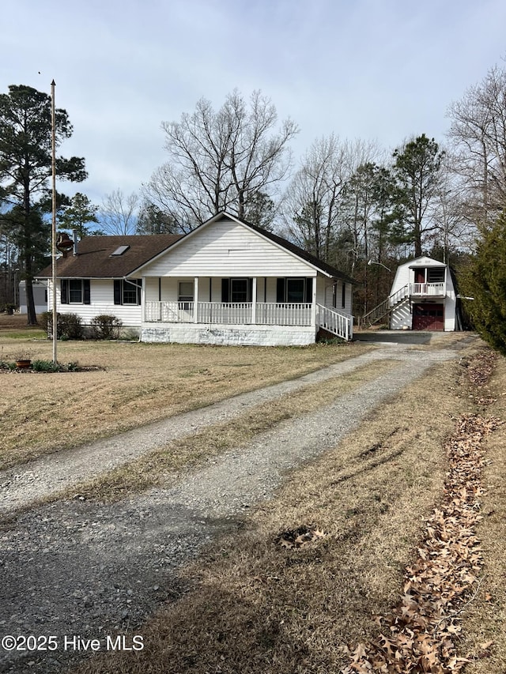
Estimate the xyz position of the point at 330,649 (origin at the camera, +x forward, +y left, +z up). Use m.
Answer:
(2.52, -0.43, -1.72)

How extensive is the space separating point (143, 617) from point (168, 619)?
148 millimetres

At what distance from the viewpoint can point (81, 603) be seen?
2.80m

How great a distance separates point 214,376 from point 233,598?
8.78 m

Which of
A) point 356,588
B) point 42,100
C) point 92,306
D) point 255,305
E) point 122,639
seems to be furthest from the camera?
point 42,100

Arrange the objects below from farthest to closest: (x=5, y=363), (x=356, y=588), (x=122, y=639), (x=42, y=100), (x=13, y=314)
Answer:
1. (x=13, y=314)
2. (x=42, y=100)
3. (x=5, y=363)
4. (x=356, y=588)
5. (x=122, y=639)

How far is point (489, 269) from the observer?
8961 mm

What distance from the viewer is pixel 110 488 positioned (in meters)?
4.62

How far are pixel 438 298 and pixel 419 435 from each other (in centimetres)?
2859

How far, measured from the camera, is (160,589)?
2.96 meters

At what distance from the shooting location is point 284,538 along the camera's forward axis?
12.1ft

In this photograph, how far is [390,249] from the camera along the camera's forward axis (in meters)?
42.5

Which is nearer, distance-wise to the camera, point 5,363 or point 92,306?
point 5,363

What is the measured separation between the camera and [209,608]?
9.11ft

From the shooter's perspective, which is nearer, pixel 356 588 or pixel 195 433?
pixel 356 588

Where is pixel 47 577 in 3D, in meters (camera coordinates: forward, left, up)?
(3.07, 1.39, -1.62)

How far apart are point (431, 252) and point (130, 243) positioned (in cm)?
2736

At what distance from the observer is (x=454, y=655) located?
8.26ft

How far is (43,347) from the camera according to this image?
1861 centimetres

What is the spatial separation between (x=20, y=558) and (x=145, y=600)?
1.12m

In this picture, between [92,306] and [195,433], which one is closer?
[195,433]

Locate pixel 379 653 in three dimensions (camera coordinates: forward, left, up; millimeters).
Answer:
(2508, -697, -1738)

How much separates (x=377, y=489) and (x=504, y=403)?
5.30m
